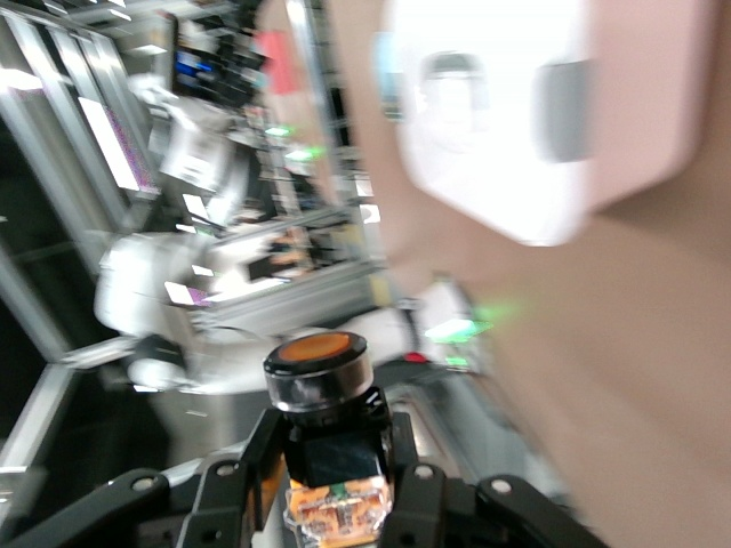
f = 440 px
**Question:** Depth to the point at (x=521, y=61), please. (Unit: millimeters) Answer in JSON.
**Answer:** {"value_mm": 312}

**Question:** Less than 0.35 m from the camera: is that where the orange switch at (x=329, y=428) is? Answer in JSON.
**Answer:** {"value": true}

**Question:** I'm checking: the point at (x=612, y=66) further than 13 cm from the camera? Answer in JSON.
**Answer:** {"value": true}

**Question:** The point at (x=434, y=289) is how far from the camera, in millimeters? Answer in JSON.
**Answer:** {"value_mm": 1059}

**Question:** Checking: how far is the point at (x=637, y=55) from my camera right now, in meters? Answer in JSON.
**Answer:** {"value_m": 0.31}

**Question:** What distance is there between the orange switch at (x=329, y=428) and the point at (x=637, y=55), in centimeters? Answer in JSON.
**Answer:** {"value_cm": 34}

